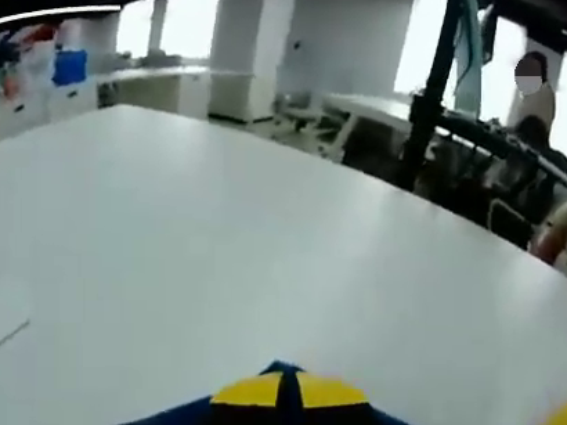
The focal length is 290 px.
Determine whether the surface at [376, 139] is located at a distance greater than 480 cm from the camera. (yes/no) -> No.
I want to know how far the surface at [363, 6] is from the surface at [398, 324]. Answer in cm. -> 473.1
I want to know how far the surface at [291, 31] is from the camera. Answer in cm. -> 406.9
So how far away from us is the surface at [470, 80] in this picture, in cm? -> 41.2
Please give distance of the surface at [376, 139] from the surface at [291, 31]. Answer in cm. -> 321.3
Is it the surface at [398, 324] or the surface at [363, 6] that's closer to the camera? -> surface at [398, 324]
How far is the surface at [169, 355] from where the picture was taken, in cm? -> 13.8
Please report the distance between the lens and the surface at [469, 420]. Answer in cm. -> 11.7
